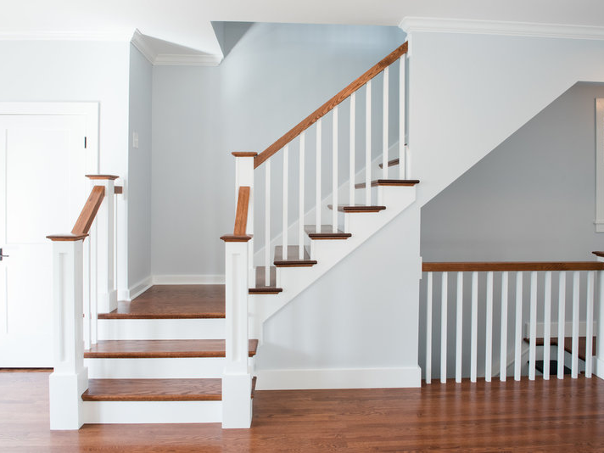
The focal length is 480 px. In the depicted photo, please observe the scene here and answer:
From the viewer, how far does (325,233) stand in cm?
328

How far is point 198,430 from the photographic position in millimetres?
2688

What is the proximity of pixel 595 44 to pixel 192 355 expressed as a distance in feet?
11.7

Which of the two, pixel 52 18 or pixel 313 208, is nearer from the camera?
pixel 52 18

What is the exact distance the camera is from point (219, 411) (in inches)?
110

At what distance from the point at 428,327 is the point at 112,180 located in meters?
2.47

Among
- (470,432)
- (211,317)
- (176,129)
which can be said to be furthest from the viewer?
(176,129)

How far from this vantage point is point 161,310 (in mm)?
3362

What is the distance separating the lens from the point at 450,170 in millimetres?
3432

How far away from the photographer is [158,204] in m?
4.39

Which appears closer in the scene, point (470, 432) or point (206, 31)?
point (470, 432)

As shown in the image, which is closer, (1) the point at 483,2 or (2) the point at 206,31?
(1) the point at 483,2

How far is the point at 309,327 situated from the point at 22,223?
7.65 feet

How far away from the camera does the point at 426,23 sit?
11.0 ft

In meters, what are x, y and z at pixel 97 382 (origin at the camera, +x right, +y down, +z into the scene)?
(-1.25, 0.95, 2.94)

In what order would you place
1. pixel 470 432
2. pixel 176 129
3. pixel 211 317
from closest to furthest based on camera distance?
pixel 470 432, pixel 211 317, pixel 176 129

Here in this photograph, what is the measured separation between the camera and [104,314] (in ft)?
10.7

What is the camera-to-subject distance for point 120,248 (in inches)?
146

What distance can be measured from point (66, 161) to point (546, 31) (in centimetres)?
366

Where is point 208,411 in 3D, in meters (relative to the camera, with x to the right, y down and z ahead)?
(-0.54, 1.08, 2.79)

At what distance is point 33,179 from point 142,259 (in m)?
1.05

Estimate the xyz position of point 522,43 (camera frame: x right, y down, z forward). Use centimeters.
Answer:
(158, -131, 344)

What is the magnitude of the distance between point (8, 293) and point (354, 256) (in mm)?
2655
